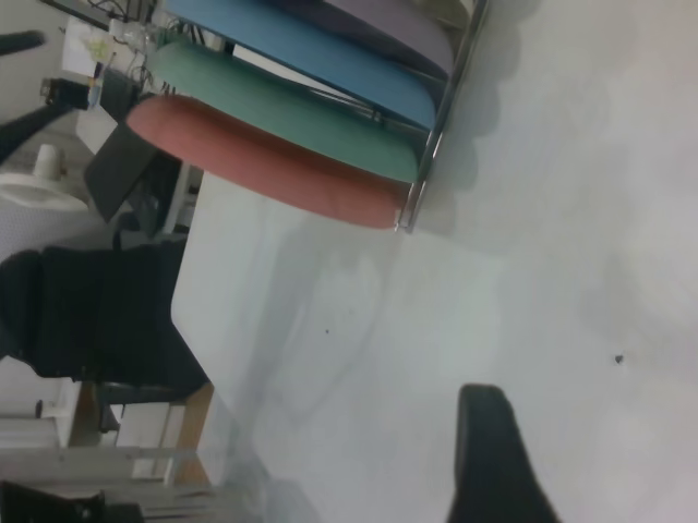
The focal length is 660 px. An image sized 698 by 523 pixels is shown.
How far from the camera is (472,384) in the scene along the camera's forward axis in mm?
425

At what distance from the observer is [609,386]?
1.128 feet

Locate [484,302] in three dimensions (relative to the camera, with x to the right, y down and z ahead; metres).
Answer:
(0.092, 0.023, 0.429)

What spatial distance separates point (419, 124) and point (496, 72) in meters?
0.063

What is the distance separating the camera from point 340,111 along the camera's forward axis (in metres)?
0.425

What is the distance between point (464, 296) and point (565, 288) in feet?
0.273

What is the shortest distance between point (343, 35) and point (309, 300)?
0.994 feet

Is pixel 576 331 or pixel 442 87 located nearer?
pixel 576 331

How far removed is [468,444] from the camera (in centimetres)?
10.2

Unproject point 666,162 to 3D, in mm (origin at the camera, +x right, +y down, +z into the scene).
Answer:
(162, -52, 335)

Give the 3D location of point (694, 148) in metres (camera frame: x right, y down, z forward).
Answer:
(0.169, -0.057, 0.323)

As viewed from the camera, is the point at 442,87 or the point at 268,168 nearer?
the point at 268,168

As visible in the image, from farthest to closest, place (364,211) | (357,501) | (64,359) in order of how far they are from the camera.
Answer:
(64,359)
(357,501)
(364,211)

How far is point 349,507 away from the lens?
52.2 cm

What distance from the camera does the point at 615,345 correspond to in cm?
34.4

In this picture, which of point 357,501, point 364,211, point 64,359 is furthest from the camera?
point 64,359

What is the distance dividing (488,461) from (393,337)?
41.3cm

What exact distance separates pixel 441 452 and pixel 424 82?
0.825ft

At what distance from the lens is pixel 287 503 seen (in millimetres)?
606

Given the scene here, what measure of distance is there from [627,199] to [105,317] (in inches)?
63.89

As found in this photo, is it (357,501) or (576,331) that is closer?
(576,331)

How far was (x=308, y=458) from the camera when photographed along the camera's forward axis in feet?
1.926

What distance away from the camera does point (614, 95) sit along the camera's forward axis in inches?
14.47
